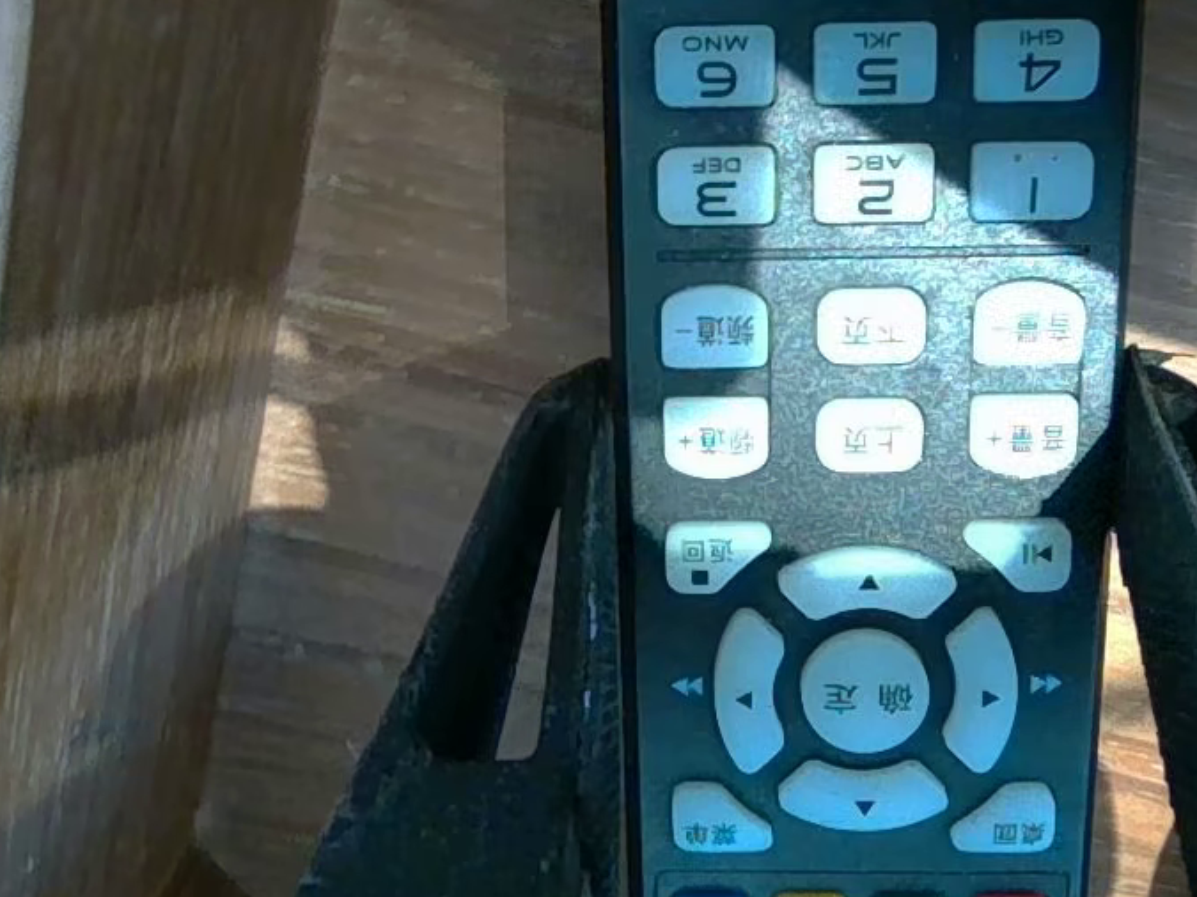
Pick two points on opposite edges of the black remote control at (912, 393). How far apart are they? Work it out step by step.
Actual size ≈ 4.6 cm
Edge pixels: (616, 393), (1116, 393)
Size in the image = 1116 - 616 = 500 px
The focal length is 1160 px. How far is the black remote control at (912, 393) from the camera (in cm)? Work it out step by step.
Depth = focal length * actual size / size in the image = 1160 * 4.6 / 500 = 10.7 cm
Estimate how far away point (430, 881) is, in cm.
7.0
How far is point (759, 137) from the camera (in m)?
0.102
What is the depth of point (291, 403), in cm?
14.0
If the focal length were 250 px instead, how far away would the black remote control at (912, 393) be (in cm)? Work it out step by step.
Depth = focal length * actual size / size in the image = 250 * 4.6 / 500 = 2.3 cm
